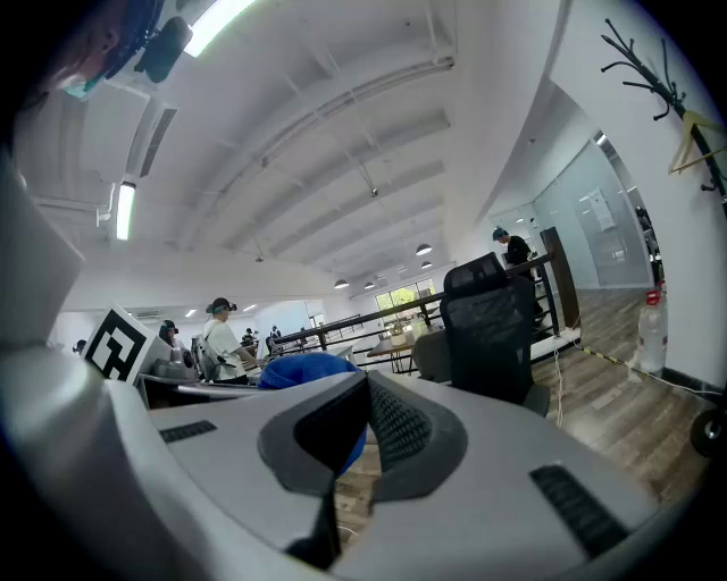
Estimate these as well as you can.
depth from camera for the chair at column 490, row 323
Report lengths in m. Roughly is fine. roughly 0.73 meters
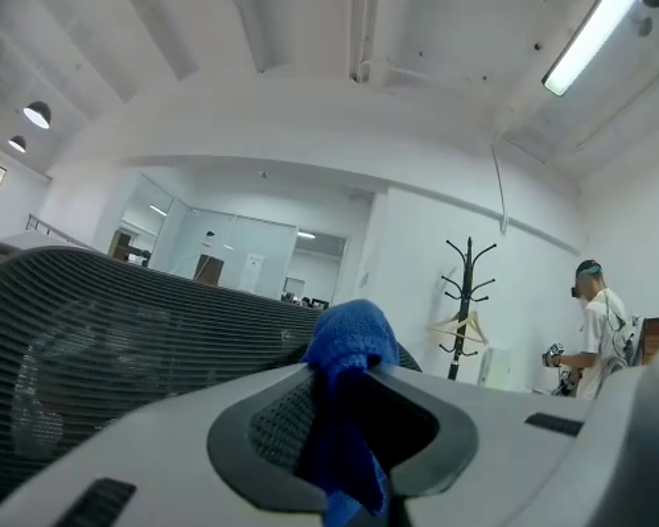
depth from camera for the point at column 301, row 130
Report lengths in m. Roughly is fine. roughly 1.54 meters
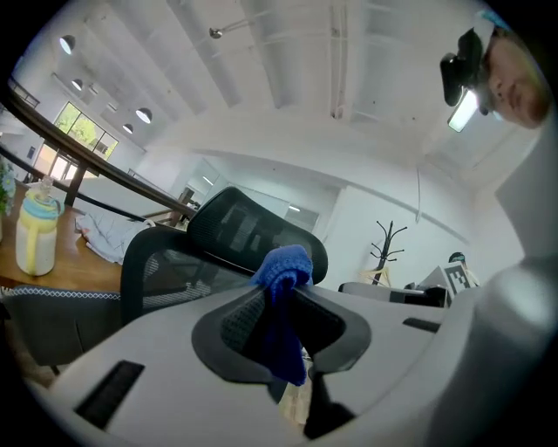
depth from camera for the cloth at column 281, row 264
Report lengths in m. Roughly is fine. roughly 0.09 meters
